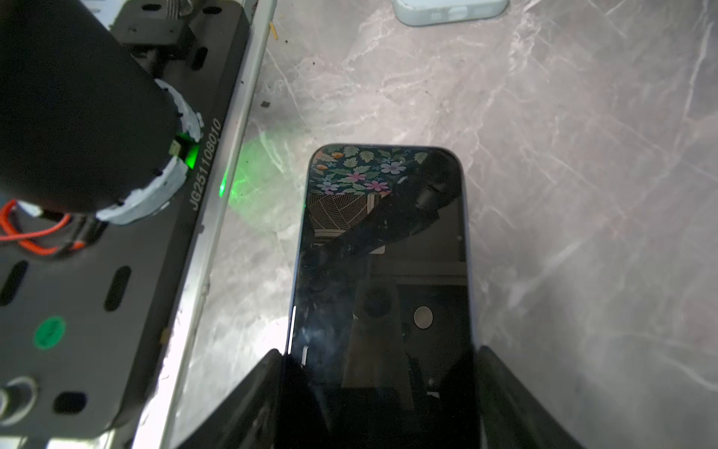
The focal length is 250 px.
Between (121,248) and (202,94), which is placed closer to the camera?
(121,248)

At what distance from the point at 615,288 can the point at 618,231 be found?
0.03 metres

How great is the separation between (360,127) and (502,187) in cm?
7.7

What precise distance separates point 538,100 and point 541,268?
89 millimetres

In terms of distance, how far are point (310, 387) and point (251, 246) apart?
0.197ft

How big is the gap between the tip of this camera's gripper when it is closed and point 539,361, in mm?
67

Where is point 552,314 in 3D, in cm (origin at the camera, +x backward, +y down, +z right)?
(-10.6, 3.8, 7.5)

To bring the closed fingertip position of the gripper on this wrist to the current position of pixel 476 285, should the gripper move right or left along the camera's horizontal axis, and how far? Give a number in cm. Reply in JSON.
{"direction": "right", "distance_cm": 4.6}

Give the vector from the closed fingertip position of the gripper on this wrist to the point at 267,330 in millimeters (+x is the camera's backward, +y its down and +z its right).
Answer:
(-8, -7, -43)

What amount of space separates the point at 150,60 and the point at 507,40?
0.20 meters

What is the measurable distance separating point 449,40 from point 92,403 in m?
0.22

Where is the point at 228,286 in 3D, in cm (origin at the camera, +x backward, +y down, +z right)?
(-10.7, 2.8, -6.2)

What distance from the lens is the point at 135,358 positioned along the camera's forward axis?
0.09m

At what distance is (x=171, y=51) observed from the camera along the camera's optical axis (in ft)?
0.41

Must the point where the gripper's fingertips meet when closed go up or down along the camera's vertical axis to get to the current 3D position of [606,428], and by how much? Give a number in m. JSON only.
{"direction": "down", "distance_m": 0.024}

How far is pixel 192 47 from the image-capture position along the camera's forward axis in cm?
13.1

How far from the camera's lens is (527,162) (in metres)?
0.13

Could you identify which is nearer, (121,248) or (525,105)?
(121,248)

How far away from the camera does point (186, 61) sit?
128 mm

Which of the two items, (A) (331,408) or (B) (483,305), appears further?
(B) (483,305)

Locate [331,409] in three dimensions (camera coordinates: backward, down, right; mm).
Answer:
(-85, 61, -15)

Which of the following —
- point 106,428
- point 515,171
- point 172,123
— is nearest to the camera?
point 106,428

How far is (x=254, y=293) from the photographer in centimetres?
10.6

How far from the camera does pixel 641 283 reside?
4.35 inches

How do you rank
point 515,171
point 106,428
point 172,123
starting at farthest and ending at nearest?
point 515,171 > point 172,123 > point 106,428

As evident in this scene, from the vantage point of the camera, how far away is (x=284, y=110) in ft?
0.45

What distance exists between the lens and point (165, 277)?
0.10 meters
